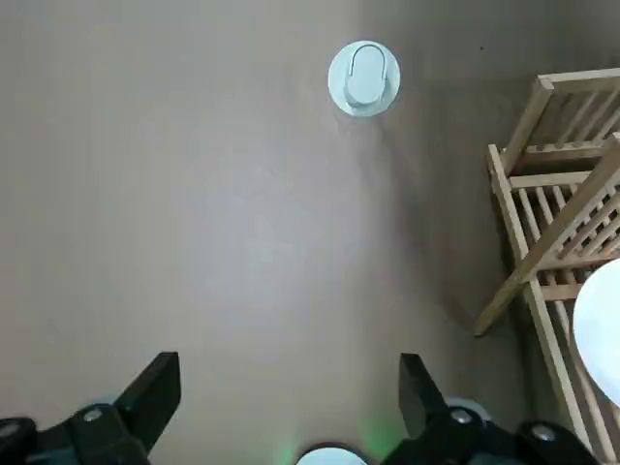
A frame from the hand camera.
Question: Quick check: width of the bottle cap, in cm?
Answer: 6.1

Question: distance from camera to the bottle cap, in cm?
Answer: 29.3

